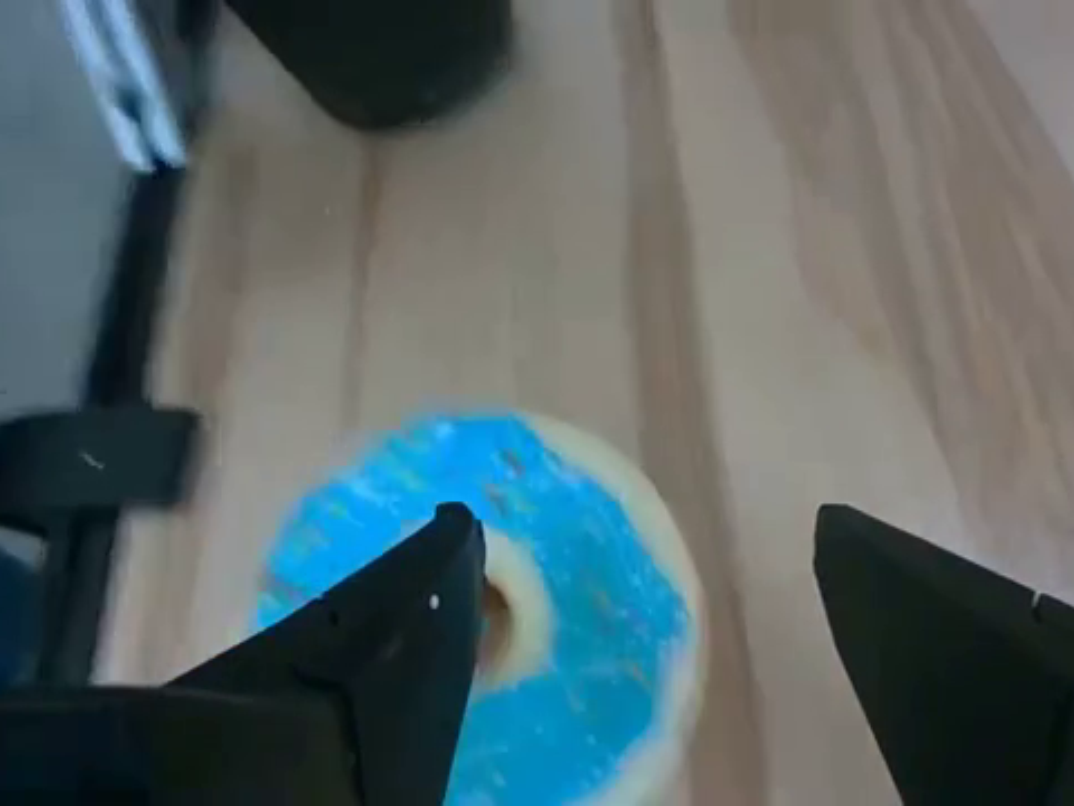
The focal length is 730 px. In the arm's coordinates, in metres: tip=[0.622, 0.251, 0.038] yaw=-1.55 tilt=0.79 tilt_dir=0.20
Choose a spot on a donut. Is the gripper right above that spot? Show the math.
Donut: at (582, 708)
Where the gripper would land: (657, 545)
Gap right in the image ≈ -0.013 m
Gap up in the image ≈ -0.025 m
Image right, in the arm's axes = (cos(yaw), sin(yaw)) = (cos(-1.55), sin(-1.55)) = (0.021, -1.000)
Image up, in the arm's axes = (-sin(yaw), cos(yaw)) = (1.000, 0.021)
Move = gap right × image right + gap up × image up = -0.013 × (0.021, -1.000) + (-0.025) × (1.000, 0.021) = (-0.025, 0.012) m
New position = tip + move = (0.622, 0.251) + (-0.025, 0.012) = (0.597, 0.263) m
Length of the move = √((-0.025)² + 0.012²) = 0.028 m
Lined up (within 0.02 m)? 0.028 ≥ 0.02, so no
